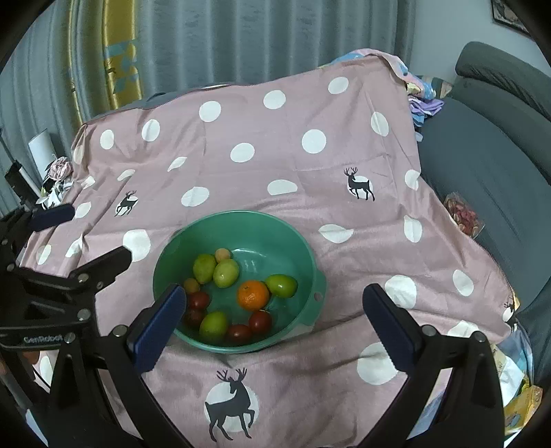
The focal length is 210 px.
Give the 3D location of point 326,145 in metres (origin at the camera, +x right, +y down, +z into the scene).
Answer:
(0.134, -0.216, 0.537)

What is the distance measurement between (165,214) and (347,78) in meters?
0.61

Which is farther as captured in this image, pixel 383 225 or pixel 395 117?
pixel 395 117

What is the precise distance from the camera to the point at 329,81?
1.680 ft

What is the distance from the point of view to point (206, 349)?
0.17 metres

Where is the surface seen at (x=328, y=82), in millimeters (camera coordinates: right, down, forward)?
(153, -426, 515)

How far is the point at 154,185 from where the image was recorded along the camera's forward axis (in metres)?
0.50

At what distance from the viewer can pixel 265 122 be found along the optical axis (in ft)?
1.86

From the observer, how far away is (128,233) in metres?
0.34

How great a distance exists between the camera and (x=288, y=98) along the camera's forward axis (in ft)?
1.80

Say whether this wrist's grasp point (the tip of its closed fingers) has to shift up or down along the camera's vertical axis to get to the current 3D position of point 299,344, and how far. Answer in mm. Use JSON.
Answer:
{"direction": "down", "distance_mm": 116}

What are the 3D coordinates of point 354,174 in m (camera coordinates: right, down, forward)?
(0.203, -0.132, 0.515)

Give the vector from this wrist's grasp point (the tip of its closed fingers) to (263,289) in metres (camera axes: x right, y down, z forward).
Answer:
(-0.018, 0.048, 0.142)

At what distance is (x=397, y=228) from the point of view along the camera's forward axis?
39.5 cm

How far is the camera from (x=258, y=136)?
1.879 feet

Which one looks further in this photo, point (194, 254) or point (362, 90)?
point (362, 90)

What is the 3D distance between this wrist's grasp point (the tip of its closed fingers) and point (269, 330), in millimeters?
158

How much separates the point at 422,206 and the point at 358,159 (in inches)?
8.47

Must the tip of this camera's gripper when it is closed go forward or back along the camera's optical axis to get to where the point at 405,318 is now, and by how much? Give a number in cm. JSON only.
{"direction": "back", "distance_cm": 6.1}

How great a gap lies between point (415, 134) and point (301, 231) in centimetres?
46.8

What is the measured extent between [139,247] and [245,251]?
212 mm

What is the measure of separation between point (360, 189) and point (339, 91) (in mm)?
296

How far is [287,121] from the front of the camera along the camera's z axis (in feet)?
1.83

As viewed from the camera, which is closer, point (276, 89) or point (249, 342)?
point (249, 342)

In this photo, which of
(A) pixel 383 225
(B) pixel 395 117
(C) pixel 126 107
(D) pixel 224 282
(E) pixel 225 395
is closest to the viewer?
(E) pixel 225 395

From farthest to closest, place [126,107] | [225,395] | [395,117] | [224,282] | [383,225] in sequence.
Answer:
[126,107]
[395,117]
[383,225]
[224,282]
[225,395]

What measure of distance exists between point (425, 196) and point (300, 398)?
0.55 meters
